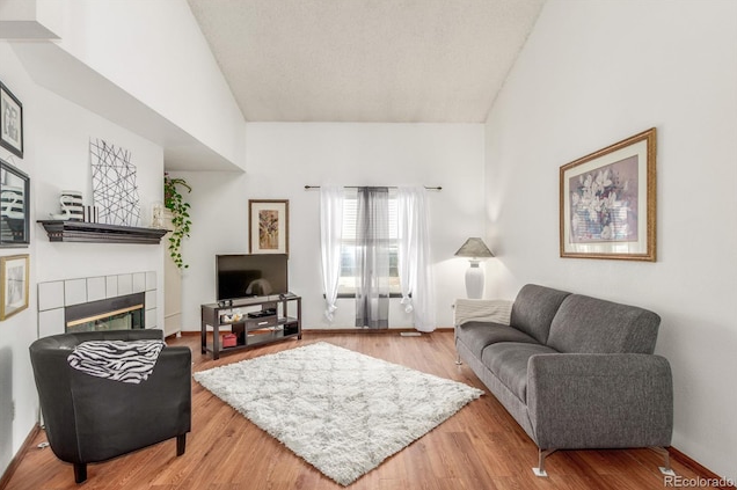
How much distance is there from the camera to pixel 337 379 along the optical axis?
3.41m

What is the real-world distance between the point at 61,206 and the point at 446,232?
13.8 ft

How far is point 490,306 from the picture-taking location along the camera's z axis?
155 inches

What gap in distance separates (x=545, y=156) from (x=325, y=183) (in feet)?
9.19

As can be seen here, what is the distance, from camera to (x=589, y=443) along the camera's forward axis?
6.66ft

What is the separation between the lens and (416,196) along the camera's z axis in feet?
17.0

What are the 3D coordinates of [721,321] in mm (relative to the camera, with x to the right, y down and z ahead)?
(1824, 395, 1930)

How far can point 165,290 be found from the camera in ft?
15.7

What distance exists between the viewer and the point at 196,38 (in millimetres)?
3656

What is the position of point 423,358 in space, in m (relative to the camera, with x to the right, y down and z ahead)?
(0.61, 1.25, 4.10)

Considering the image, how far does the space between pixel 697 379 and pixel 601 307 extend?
24.0 inches

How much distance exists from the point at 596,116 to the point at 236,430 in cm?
353

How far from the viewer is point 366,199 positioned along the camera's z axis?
514 cm

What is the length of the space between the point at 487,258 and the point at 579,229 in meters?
2.07

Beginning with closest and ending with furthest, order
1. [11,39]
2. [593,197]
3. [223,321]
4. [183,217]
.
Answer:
[11,39], [593,197], [223,321], [183,217]

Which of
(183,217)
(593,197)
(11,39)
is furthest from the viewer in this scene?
(183,217)

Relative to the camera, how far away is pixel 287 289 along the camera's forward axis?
497cm

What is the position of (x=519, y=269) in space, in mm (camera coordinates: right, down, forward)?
(1719, 277, 4242)

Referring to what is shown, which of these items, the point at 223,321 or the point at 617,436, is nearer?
the point at 617,436

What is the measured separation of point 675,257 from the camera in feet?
7.23

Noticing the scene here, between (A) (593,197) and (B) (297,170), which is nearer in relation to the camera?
(A) (593,197)

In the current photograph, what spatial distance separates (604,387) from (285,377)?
99.6 inches

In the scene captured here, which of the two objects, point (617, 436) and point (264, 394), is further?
point (264, 394)
